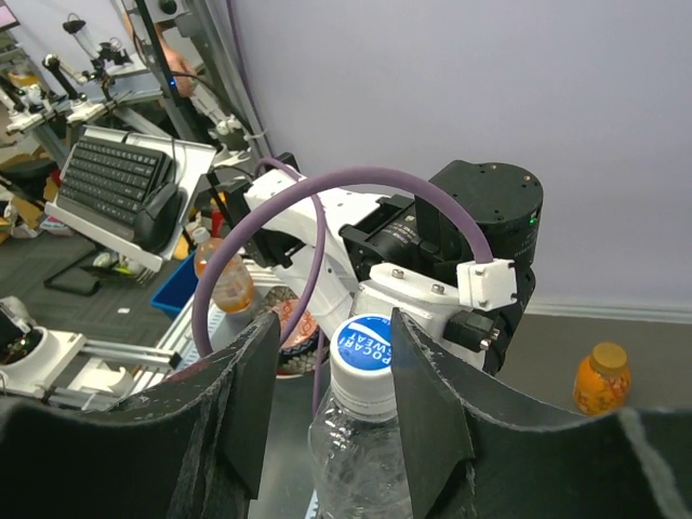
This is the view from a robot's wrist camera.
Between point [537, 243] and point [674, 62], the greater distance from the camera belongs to point [537, 243].
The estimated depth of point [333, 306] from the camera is 544mm.
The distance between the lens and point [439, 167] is 699mm.
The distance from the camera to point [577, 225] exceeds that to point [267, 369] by 575mm.
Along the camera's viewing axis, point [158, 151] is 646mm out.
